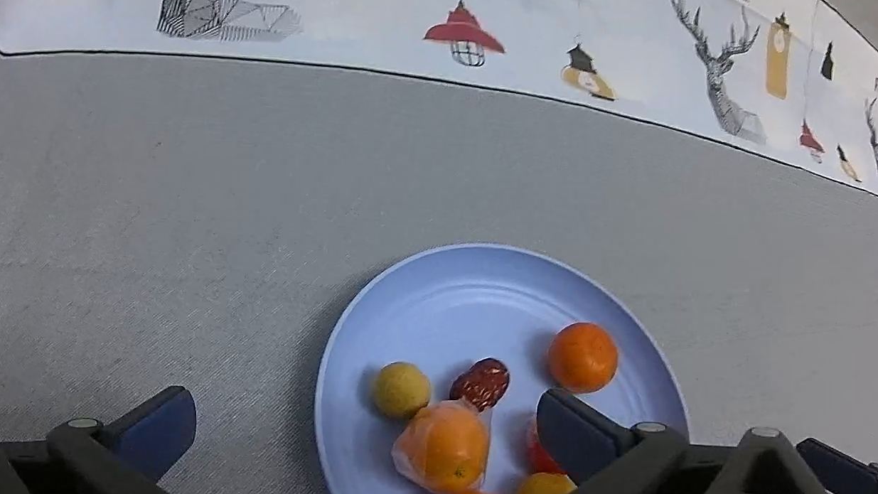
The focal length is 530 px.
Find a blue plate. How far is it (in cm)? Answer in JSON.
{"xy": [450, 307], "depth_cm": 27.7}
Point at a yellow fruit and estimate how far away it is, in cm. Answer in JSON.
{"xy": [403, 391], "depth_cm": 22.3}
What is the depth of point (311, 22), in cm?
42.8
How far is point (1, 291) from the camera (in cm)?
22.5
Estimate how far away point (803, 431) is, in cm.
28.1
